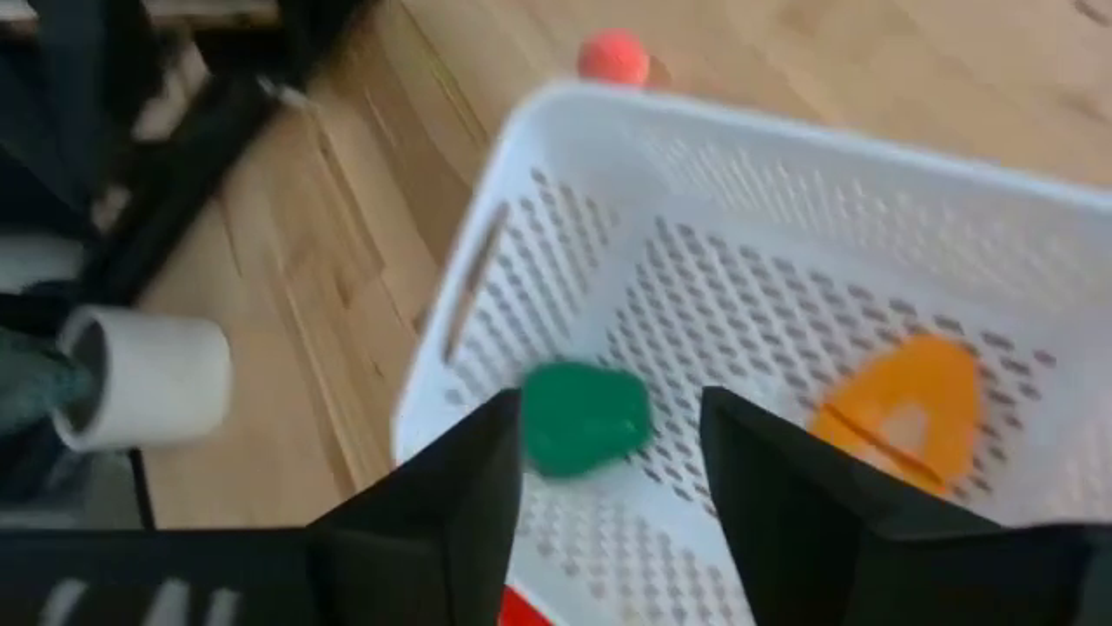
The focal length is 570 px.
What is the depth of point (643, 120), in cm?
17.7
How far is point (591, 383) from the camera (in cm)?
22.0
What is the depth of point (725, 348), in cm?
22.5
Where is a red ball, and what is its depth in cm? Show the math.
Position in the image: (615, 61)
Endpoints: (581, 52), (648, 60)
Span in pixels = √((648 − 581)² + (60 − 52)²) = 67 px
Physical span ≈ 3.1 cm
Depth = focal length × physical span ÷ span in pixels = 570 × 3.1 ÷ 67 = 26.4 cm
